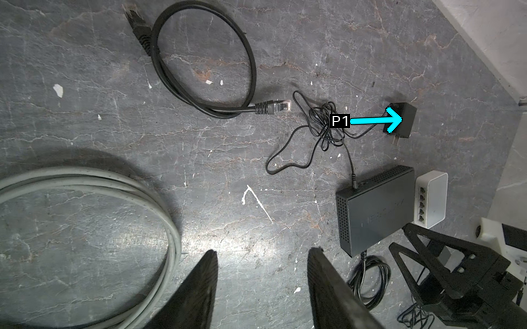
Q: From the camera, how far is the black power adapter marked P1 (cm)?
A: about 30.0 centimeters
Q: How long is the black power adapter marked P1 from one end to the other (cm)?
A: about 7.3 centimeters
